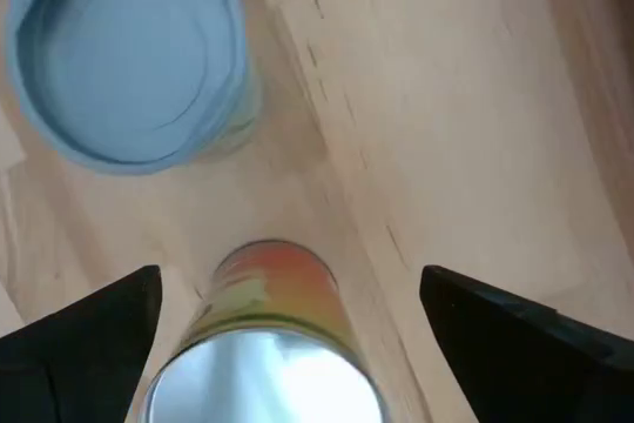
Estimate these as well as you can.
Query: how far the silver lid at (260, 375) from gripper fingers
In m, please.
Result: 0.028 metres
